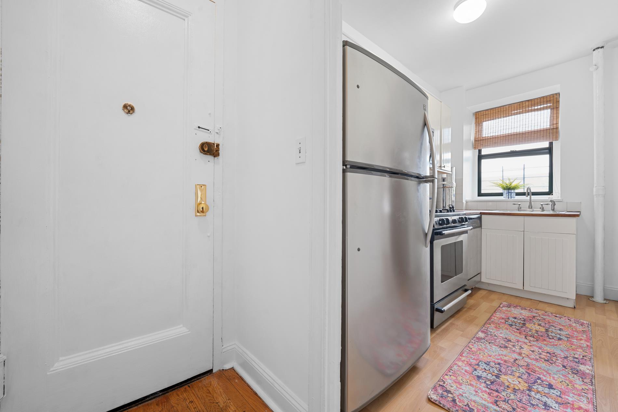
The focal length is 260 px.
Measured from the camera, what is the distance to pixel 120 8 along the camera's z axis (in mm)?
1173

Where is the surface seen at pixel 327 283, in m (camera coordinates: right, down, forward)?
(0.07, 0.30, 0.99)

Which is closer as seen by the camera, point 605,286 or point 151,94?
point 151,94

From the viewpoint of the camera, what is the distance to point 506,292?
2.88m

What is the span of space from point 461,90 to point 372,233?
3482 millimetres

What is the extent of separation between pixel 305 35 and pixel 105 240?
126 centimetres

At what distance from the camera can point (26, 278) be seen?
3.27 ft

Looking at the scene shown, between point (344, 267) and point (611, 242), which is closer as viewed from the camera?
point (344, 267)

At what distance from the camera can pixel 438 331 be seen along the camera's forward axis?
1.99 m

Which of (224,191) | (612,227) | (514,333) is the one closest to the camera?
(224,191)

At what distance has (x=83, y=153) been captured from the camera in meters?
1.10

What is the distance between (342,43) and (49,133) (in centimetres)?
125

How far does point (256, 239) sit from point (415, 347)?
3.58 feet

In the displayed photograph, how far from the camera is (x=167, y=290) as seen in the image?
130 centimetres

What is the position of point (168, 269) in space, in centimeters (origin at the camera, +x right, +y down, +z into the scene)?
(-72, 32, 130)

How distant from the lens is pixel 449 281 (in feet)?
6.92

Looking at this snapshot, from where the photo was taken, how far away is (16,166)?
0.98 metres

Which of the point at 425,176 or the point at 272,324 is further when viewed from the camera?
the point at 425,176

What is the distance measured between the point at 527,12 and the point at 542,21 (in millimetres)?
244

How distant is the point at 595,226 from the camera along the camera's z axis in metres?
2.61

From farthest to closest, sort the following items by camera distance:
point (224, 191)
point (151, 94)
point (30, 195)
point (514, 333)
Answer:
point (514, 333), point (224, 191), point (151, 94), point (30, 195)

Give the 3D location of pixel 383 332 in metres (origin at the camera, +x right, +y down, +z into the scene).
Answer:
(0.36, 0.60, 1.22)

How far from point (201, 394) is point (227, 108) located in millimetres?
1527
